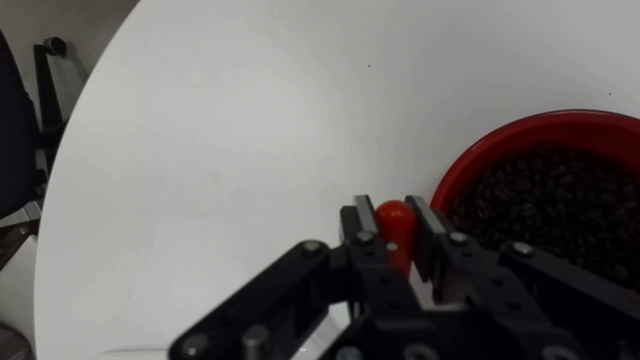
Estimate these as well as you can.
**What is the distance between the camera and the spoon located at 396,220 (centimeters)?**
15.1 cm, roughly.

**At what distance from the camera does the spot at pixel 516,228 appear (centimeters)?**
Roughly 25.0 cm.

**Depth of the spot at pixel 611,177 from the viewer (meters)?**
I'd say 0.231 m.

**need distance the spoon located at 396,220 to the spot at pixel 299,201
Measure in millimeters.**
My estimate is 178 mm.

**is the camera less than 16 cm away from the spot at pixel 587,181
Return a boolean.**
False

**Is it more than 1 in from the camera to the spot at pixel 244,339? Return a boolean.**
True

